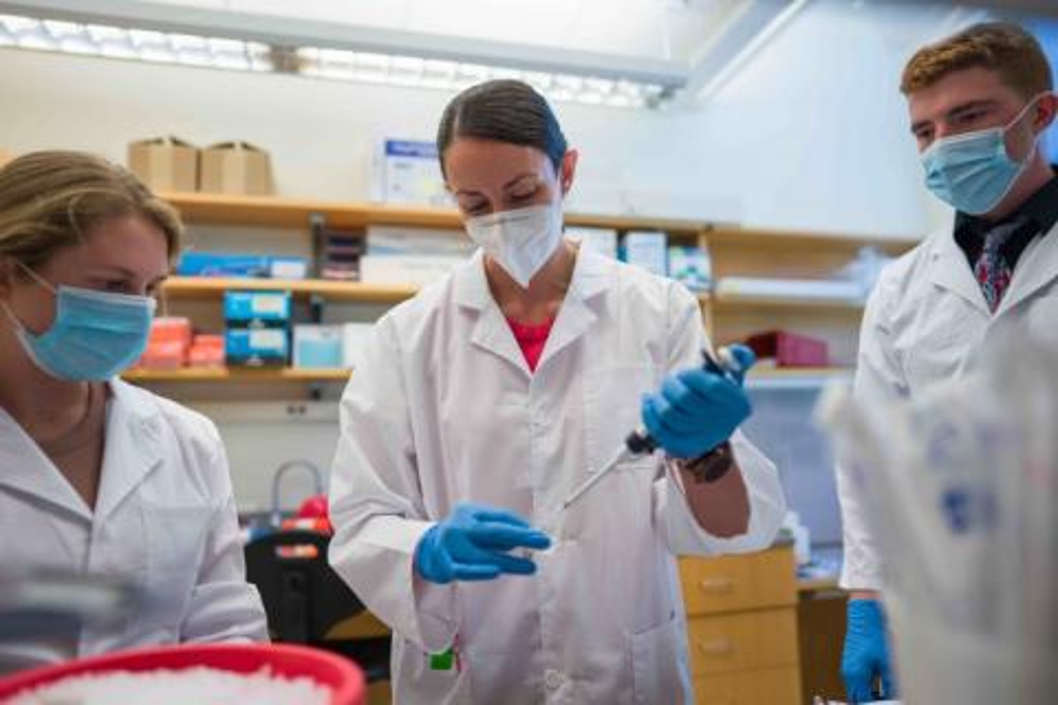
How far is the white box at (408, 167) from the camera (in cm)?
290.0
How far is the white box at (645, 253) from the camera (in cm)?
305.5
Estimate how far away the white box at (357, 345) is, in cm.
276.4
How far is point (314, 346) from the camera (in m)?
2.770
